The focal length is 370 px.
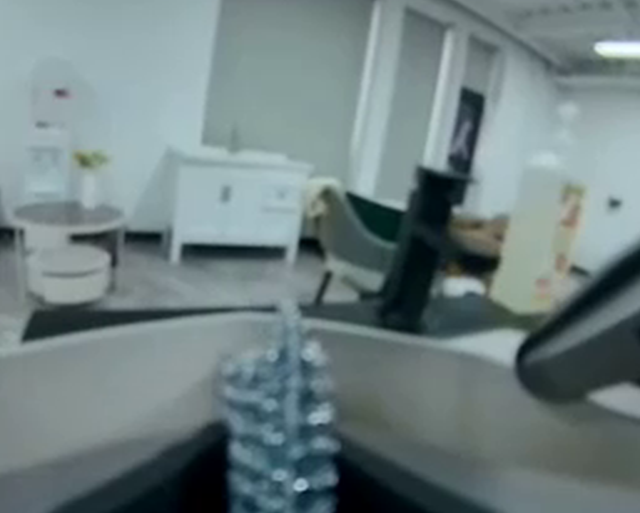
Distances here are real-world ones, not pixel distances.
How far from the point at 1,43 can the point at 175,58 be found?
1.292 metres

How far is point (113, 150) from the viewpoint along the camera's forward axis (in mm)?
2456

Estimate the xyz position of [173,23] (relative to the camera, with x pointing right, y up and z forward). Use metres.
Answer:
(-1.059, 1.756, 2.364)

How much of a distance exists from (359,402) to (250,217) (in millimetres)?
2608

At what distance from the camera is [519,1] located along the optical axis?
329.9cm

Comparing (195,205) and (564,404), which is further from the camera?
(195,205)

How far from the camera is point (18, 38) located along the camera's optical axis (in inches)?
73.03

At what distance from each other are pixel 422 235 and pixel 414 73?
384.3 centimetres

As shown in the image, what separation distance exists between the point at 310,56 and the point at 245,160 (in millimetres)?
1282

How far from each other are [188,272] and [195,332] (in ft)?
7.768

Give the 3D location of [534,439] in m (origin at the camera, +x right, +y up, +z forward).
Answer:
(0.103, -0.086, 0.160)

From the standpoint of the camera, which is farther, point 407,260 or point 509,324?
point 509,324

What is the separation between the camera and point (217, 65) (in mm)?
2686

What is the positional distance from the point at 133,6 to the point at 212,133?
3.815 feet

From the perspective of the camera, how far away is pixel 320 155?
11.304 ft

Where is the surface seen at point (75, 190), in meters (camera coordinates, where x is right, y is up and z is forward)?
(-1.690, 0.458, 2.242)

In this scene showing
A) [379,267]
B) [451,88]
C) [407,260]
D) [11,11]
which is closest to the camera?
[407,260]

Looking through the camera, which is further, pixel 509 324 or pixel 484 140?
pixel 484 140

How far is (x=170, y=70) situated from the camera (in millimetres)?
2475

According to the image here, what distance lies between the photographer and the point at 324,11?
297.5cm

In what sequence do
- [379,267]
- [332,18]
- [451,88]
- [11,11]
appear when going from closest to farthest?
[379,267], [11,11], [332,18], [451,88]

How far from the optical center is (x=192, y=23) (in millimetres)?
2436

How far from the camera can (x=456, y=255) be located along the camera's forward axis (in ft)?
1.016
